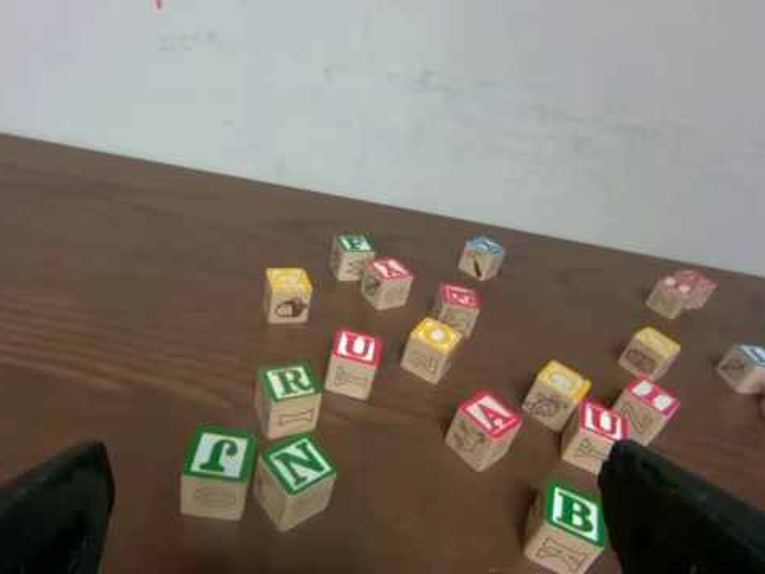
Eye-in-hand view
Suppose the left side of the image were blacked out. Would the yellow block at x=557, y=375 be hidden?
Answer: no
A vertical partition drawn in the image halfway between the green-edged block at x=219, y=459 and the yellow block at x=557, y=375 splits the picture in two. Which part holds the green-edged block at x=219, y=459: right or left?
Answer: left
